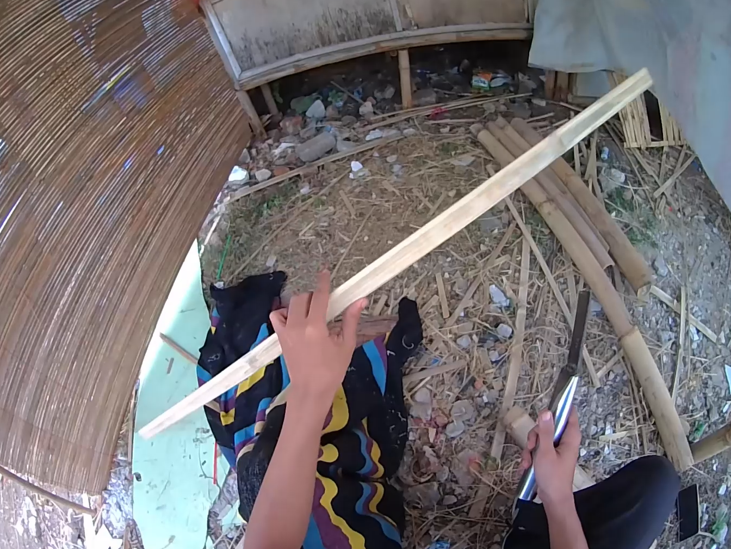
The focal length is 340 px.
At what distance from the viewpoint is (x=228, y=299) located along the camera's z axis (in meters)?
1.136

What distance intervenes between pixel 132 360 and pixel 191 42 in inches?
154.28

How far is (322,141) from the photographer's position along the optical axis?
5.814ft

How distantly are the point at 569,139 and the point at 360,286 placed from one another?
0.995 ft

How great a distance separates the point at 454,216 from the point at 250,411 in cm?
86.4

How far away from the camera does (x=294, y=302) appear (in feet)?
1.232

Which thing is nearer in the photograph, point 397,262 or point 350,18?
point 397,262

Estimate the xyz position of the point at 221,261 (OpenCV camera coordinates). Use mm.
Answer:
(-643, -58, 1399)

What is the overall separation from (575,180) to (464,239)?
562mm

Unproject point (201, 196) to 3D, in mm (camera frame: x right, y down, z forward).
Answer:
(-775, -375, 1423)

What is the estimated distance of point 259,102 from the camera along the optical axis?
82.22 inches

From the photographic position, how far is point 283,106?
2.320 meters

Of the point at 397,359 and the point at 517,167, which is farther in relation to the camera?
the point at 397,359

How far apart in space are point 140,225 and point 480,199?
123.3cm

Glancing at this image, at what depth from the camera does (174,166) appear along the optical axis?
1187 mm

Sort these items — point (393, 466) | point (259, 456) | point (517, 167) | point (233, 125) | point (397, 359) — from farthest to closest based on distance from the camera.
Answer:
point (233, 125) > point (397, 359) > point (393, 466) > point (259, 456) > point (517, 167)

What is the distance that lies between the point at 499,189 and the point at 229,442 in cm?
100.0

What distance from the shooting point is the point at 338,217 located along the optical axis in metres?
1.393

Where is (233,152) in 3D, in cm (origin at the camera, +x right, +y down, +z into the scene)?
(-70.0, -65.4, 160.1)

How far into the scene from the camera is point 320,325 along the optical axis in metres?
0.337

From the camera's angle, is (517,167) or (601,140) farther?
(601,140)

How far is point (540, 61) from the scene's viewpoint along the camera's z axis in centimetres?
135.9

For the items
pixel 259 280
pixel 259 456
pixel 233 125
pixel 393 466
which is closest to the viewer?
pixel 259 456
